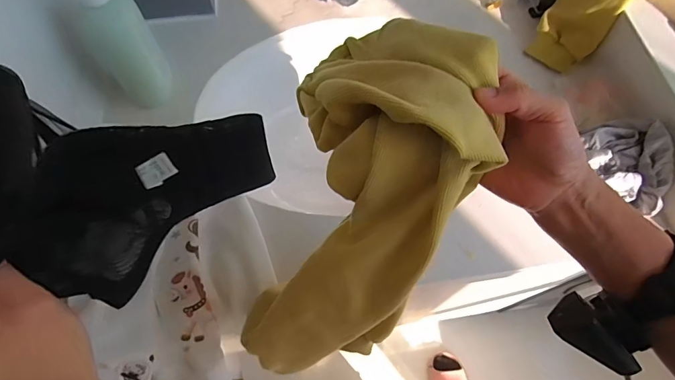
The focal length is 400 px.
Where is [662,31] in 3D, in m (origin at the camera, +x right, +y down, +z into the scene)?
(0.445, -0.217, 0.535)

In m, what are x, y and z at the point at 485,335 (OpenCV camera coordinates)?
(0.439, 0.430, 1.175)

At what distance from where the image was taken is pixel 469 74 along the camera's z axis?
0.273 metres

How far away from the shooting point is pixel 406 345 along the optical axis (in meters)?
1.223

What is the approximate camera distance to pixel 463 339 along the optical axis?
47.13 inches

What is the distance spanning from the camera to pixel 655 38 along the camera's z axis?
0.528 m

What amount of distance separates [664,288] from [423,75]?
0.719ft

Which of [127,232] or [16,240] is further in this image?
[127,232]

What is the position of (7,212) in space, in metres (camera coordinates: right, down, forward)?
(-0.179, 0.012, 0.223)

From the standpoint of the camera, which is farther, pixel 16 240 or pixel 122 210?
pixel 122 210

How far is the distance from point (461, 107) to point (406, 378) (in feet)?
3.652

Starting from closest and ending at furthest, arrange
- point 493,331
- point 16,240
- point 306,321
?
1. point 16,240
2. point 306,321
3. point 493,331

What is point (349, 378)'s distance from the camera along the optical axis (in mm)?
1193

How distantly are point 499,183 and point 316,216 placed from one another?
0.271 meters

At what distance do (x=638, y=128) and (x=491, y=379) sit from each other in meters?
0.875

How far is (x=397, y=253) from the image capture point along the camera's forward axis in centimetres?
30.3

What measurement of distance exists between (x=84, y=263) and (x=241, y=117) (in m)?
0.130

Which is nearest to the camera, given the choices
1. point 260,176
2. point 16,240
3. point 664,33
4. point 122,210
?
point 16,240

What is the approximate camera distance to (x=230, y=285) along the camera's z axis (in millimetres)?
482

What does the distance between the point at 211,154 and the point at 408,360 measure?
1.114 meters

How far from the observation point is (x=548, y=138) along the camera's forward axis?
270 mm

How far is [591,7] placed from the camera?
0.588m

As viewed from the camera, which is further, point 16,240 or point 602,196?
point 602,196
